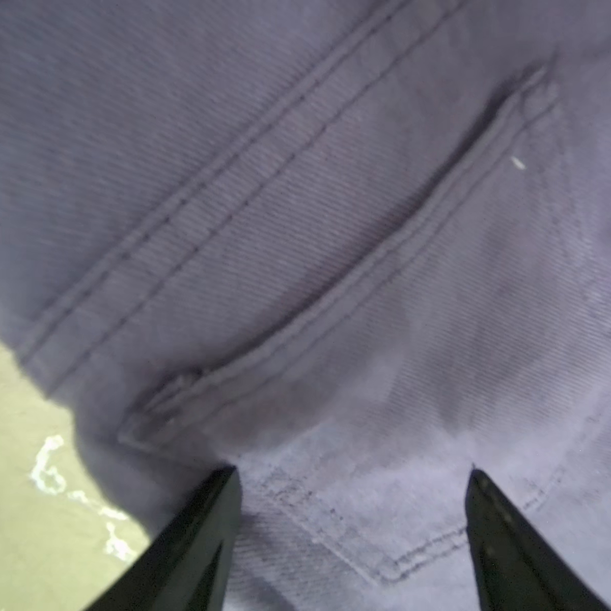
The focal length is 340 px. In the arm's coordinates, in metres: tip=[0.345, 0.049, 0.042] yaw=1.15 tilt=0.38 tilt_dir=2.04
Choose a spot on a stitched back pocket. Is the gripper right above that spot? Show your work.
Stitched back pocket: at (408, 529)
Where the gripper would land: (336, 452)
Error right in the image ≈ 0.028 m
Error up in the image ≈ -0.038 m
Image right, in the arm's axes = (cos(yaw), sin(yaw)) = (cos(1.15), sin(1.15)) = (0.408, 0.913)
Image up, in the arm's axes = (-sin(yaw), cos(yaw)) = (-0.913, 0.408)
Move = error right × image right + error up × image up = 0.028 × (0.408, 0.913) + (-0.038) × (-0.913, 0.408) = (0.046, 0.010) m
Target = tip + move = (0.345, 0.049) + (0.046, 0.010) = (0.391, 0.059) m
Distance to move = √(0.046² + 0.010²) = 0.047 m
Lined up (within 0.02 m)? 0.047 ≥ 0.02, so no
